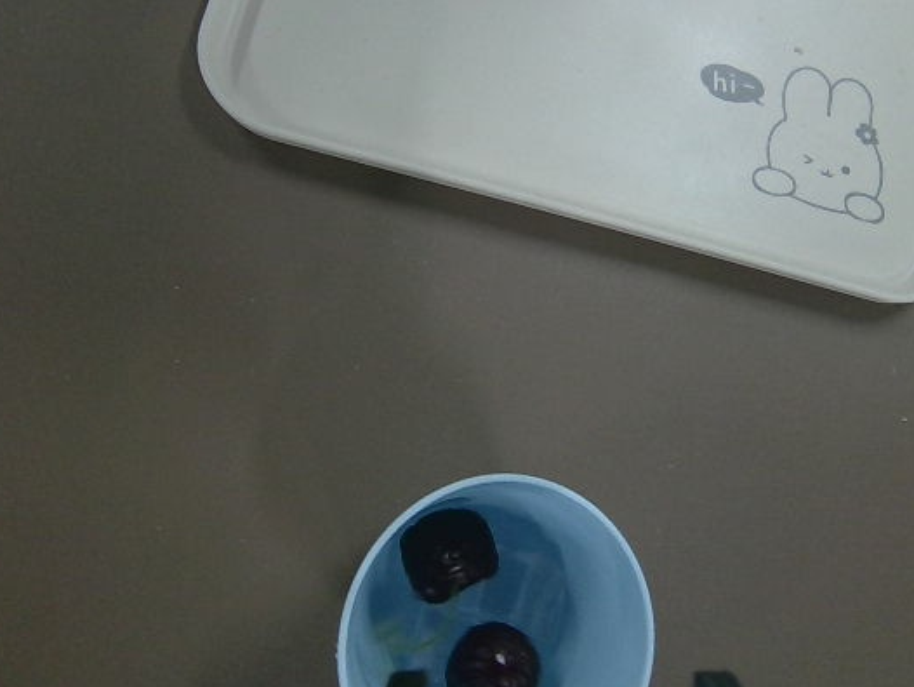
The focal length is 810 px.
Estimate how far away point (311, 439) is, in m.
0.27
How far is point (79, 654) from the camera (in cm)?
24.3
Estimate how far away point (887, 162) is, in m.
0.34
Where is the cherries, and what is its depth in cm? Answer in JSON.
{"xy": [452, 555], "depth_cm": 24.0}
